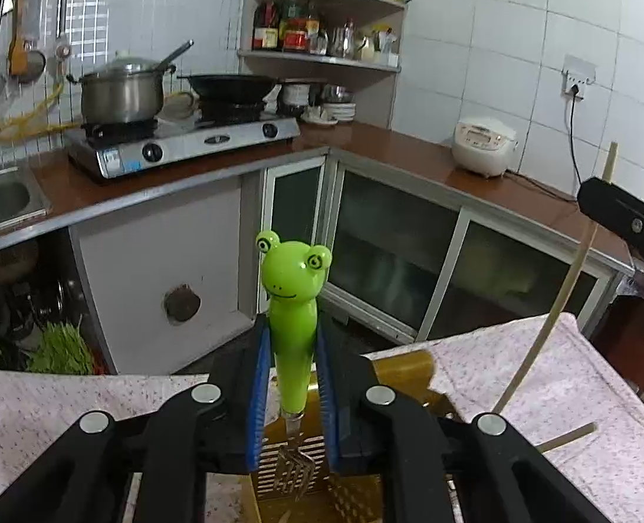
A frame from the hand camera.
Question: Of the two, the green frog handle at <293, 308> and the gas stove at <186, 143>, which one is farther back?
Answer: The gas stove

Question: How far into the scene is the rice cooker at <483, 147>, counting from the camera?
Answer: ~111.5 centimeters

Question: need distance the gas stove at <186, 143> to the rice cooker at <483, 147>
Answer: ~94.3 centimeters

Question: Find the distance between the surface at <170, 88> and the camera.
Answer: ~121.5 centimeters

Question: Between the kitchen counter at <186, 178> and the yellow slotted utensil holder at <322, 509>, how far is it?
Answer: ~77.5 centimeters

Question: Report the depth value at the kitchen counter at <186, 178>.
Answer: ~82.9 centimeters

